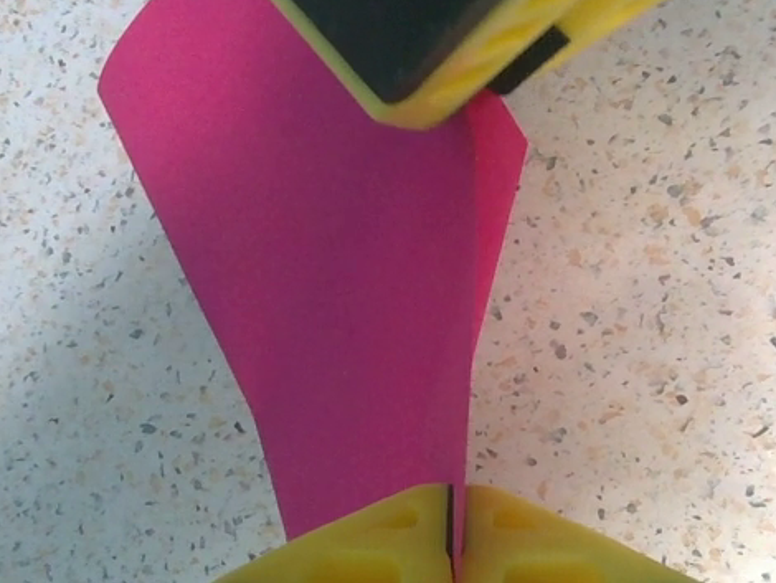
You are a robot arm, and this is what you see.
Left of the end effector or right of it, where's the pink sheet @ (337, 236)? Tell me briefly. left
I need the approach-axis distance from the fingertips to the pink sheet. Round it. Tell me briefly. Estimated 3 inches.
